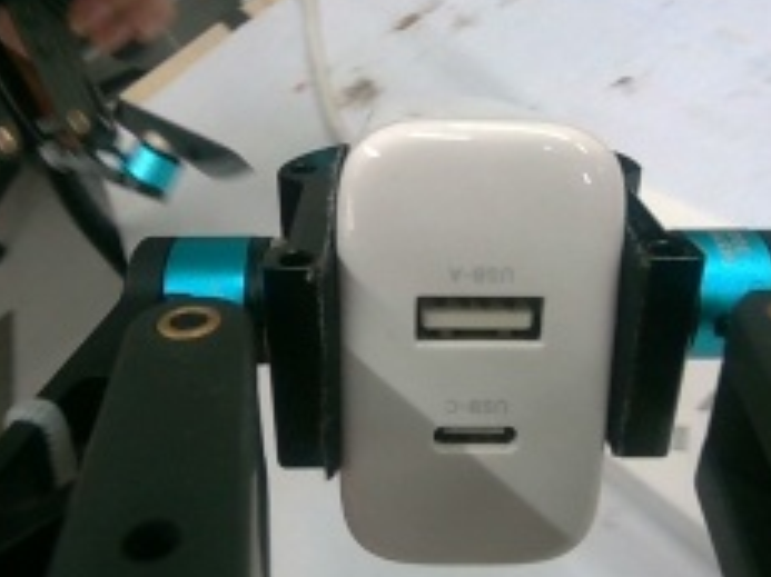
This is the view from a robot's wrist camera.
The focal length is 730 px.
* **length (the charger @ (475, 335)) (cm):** 5.8
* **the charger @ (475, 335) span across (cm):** 3.4
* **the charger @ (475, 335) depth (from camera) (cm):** 9.1
